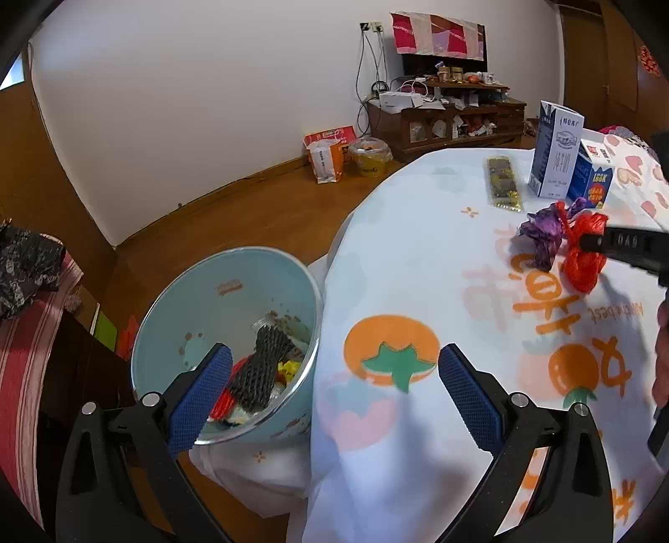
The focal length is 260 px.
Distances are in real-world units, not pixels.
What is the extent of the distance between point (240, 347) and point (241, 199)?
5.214 ft

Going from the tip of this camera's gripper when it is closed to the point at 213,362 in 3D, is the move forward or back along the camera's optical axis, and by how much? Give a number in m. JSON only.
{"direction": "back", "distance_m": 0.041}

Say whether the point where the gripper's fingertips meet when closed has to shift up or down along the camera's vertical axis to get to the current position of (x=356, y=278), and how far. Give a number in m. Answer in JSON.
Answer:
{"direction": "up", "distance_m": 0.032}

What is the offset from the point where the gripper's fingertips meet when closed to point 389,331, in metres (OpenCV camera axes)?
(0.038, 0.004, 0.043)

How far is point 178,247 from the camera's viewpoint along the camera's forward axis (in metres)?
1.490

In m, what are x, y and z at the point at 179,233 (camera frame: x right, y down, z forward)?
(-1.124, -0.298, 1.611)

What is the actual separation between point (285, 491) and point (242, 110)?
195.0 cm

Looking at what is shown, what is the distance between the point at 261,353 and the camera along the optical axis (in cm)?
31.0

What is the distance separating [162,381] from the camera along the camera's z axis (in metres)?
0.230

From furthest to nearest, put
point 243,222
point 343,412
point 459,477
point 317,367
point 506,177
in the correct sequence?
1. point 243,222
2. point 506,177
3. point 317,367
4. point 343,412
5. point 459,477

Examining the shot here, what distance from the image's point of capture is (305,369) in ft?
0.583

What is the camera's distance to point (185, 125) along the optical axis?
134.6 centimetres

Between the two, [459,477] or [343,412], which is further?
[343,412]

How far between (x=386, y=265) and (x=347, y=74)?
6.231ft

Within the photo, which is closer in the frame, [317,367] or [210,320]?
[317,367]

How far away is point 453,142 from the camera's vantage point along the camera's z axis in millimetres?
1591

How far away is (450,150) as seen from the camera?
1.140 feet

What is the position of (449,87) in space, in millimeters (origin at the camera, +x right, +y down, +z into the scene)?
(849, -1382, 1394)

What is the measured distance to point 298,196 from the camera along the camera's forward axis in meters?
1.579

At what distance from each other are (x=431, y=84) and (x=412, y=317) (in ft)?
5.998

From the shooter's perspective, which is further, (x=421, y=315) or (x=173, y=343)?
(x=173, y=343)

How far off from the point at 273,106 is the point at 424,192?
1705mm

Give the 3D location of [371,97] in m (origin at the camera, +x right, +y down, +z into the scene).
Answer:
(0.281, -1.359, 1.626)

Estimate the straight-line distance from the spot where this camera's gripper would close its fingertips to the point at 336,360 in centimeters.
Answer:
4.4

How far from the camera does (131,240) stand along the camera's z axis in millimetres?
1713

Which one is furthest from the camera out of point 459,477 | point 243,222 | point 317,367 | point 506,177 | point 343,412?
point 243,222

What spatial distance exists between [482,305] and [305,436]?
0.930 feet
